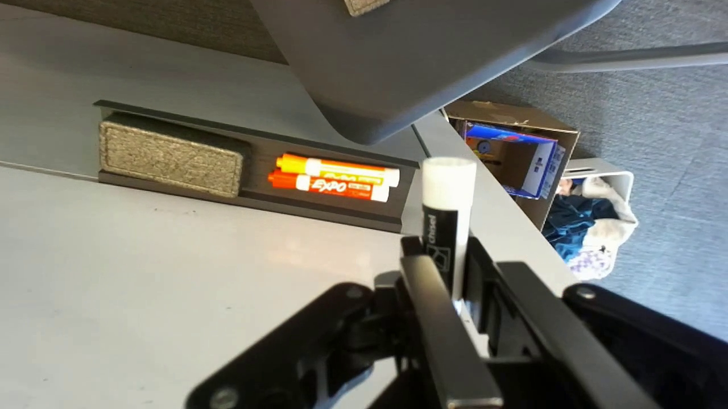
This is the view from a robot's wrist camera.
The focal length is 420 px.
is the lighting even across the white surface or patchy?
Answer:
patchy, bright areas and shadows
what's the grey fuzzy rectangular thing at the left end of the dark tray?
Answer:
a felt whiteboard eraser
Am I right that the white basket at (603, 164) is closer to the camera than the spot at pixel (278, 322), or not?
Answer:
no
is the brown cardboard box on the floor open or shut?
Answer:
open
